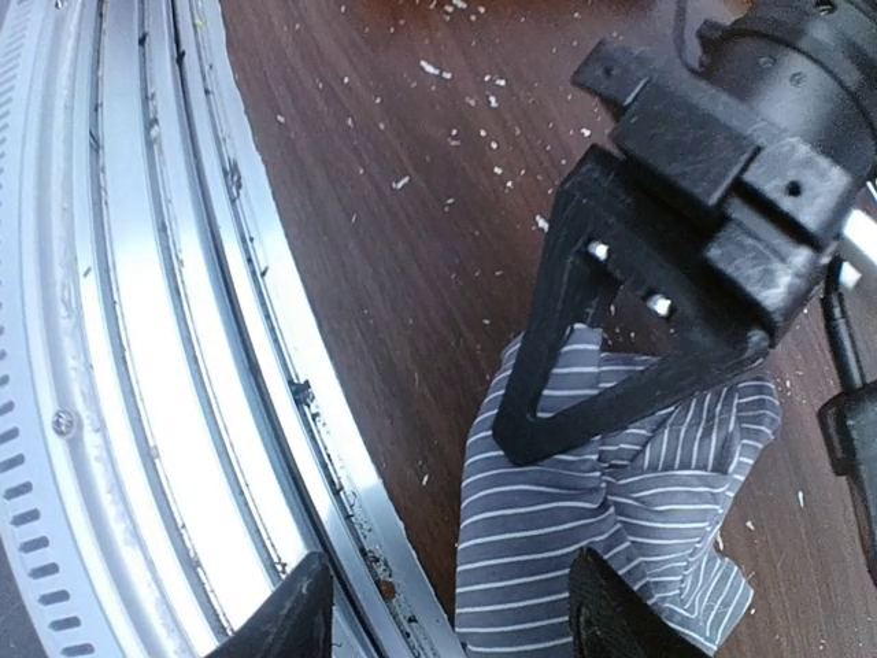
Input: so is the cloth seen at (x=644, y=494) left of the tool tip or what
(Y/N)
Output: N.
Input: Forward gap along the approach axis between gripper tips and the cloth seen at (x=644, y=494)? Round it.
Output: 4 cm.
